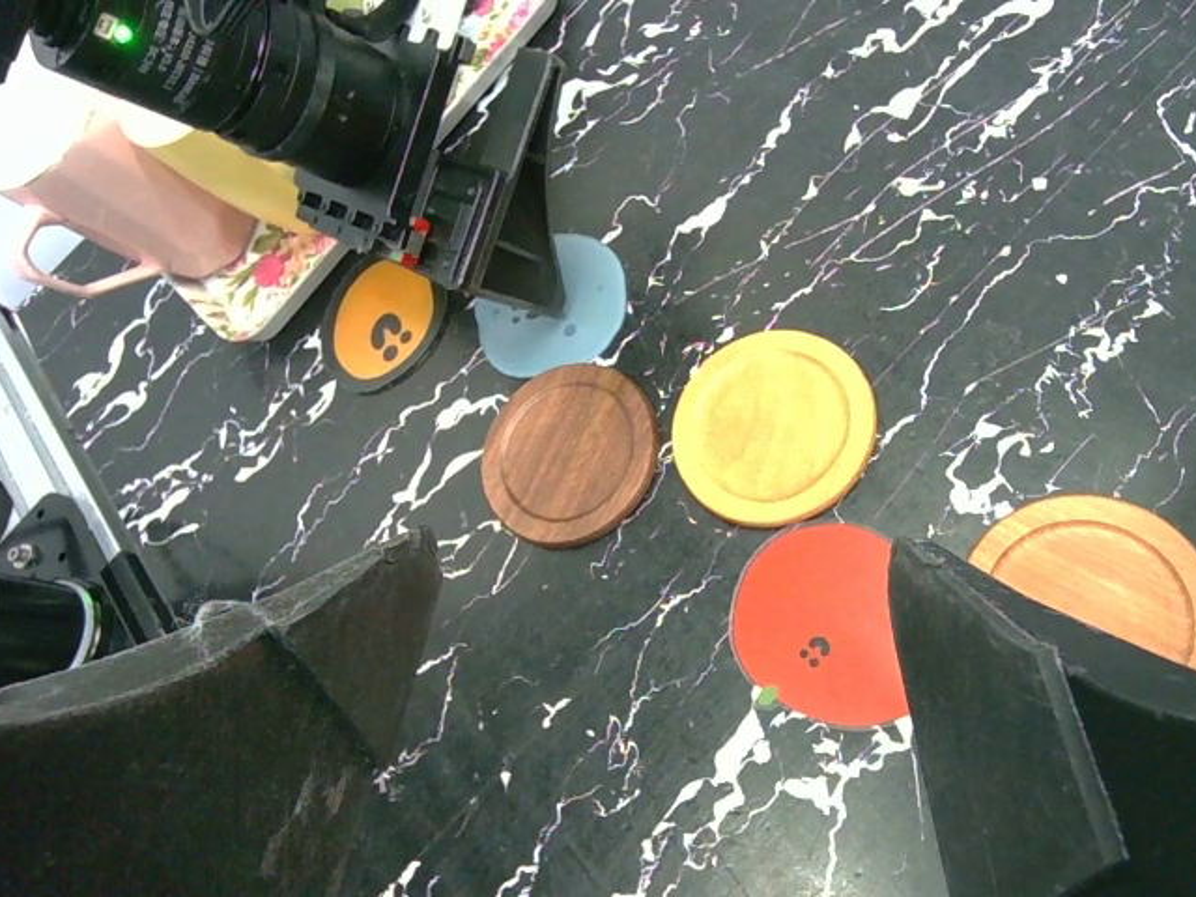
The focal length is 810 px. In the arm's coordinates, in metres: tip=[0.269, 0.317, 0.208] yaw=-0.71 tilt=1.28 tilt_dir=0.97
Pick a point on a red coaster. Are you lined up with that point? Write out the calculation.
Red coaster: pixel (810, 615)
Spot straight below the gripper: (834, 677)
Gap right in the picture ≈ -0.008 m
Gap up in the picture ≈ 0.025 m
Picture right, in the arm's axes = (cos(yaw), sin(yaw)) = (cos(-0.71), sin(-0.71)) = (0.758, -0.652)
Picture up, in the arm's axes = (-sin(yaw), cos(yaw)) = (0.652, 0.758)
Move = gap right · picture right + gap up · picture up = -0.008 · (0.758, -0.652) + 0.025 · (0.652, 0.758) = (0.010, 0.024) m
Goal = tip + move = (0.269, 0.317) + (0.010, 0.024) = (0.279, 0.341) m
Length of the move = √(0.010² + 0.024²) = 0.026 m
Lined up (within 0.02 m)? 0.026 ≥ 0.02, so no
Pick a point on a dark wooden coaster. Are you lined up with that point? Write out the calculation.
Dark wooden coaster: pixel (572, 438)
Spot straight below the gripper: (834, 677)
Gap right in the picture ≈ -0.113 m
Gap up in the picture ≈ 0.114 m
Picture right, in the arm's axes = (cos(yaw), sin(yaw)) = (cos(-0.71), sin(-0.71)) = (0.758, -0.652)
Picture up, in the arm's axes = (-sin(yaw), cos(yaw)) = (0.652, 0.758)
Move = gap right · picture right + gap up · picture up = -0.113 · (0.758, -0.652) + 0.114 · (0.652, 0.758) = (-0.011, 0.160) m
Goal = tip + move = (0.269, 0.317) + (-0.011, 0.160) = (0.258, 0.477) m
Length of the move = √((-0.011)² + 0.160²) = 0.160 m
Lined up (within 0.02 m)? 0.160 ≥ 0.02, so no
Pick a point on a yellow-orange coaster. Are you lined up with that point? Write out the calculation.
Yellow-orange coaster: pixel (776, 412)
Spot straight below the gripper: (834, 677)
Gap right in the picture ≈ -0.016 m
Gap up in the picture ≈ 0.112 m
Picture right, in the arm's axes = (cos(yaw), sin(yaw)) = (cos(-0.71), sin(-0.71)) = (0.758, -0.652)
Picture up, in the arm's axes = (-sin(yaw), cos(yaw)) = (0.652, 0.758)
Move = gap right · picture right + gap up · picture up = -0.016 · (0.758, -0.652) + 0.112 · (0.652, 0.758) = (0.061, 0.095) m
Goal = tip + move = (0.269, 0.317) + (0.061, 0.095) = (0.330, 0.412) m
Length of the move = √(0.061² + 0.095²) = 0.113 m
Lined up (within 0.02 m)? 0.113 ≥ 0.02, so no
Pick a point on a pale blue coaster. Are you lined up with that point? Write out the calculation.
Pale blue coaster: pixel (535, 344)
Spot straight below the gripper: (834, 677)
Gap right in the picture ≈ -0.138 m
Gap up in the picture ≈ 0.170 m
Picture right, in the arm's axes = (cos(yaw), sin(yaw)) = (cos(-0.71), sin(-0.71)) = (0.758, -0.652)
Picture up, in the arm's axes = (-sin(yaw), cos(yaw)) = (0.652, 0.758)
Move = gap right · picture right + gap up · picture up = -0.138 · (0.758, -0.652) + 0.170 · (0.652, 0.758) = (0.006, 0.219) m
Goal = tip + move = (0.269, 0.317) + (0.006, 0.219) = (0.275, 0.536) m
Length of the move = √(0.006² + 0.219²) = 0.219 m
Lined up (within 0.02 m)? 0.219 ≥ 0.02, so no
